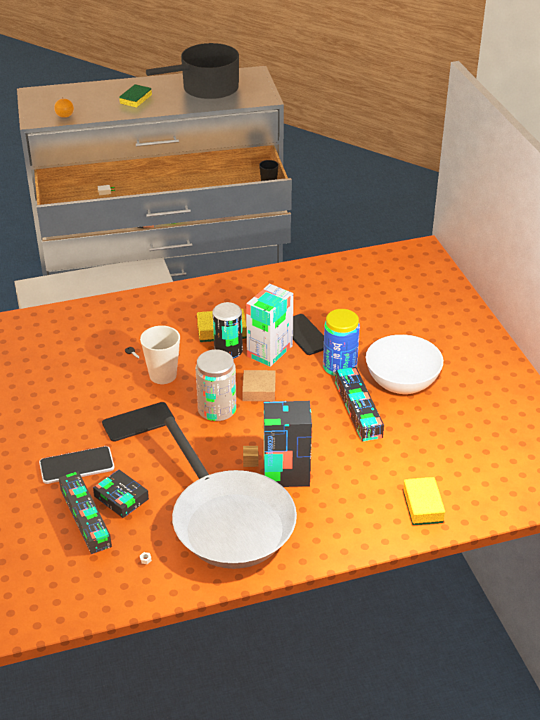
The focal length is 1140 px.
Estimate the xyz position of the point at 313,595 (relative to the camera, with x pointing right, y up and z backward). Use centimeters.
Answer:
(12.0, -65.4, -316.7)

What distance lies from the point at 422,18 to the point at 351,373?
2.496 metres

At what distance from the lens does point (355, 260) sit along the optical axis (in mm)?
2943

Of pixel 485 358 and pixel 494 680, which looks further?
pixel 494 680

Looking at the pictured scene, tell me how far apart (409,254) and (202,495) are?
1.004 m

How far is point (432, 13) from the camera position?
4.525 meters

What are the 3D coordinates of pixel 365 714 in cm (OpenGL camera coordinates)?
(24.2, -89.3, -288.0)

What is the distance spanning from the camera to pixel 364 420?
2.419 metres

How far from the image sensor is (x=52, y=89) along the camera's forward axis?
3.988 m

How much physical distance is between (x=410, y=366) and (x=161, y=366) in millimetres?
566

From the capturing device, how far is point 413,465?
2372mm

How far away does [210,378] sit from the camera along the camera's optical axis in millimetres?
2396

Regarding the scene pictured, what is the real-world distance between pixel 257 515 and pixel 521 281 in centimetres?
83.7

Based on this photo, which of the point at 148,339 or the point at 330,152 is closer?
the point at 148,339

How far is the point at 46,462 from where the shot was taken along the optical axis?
7.770ft

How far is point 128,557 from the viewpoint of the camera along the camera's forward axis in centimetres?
218.2

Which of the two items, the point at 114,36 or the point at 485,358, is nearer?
the point at 485,358
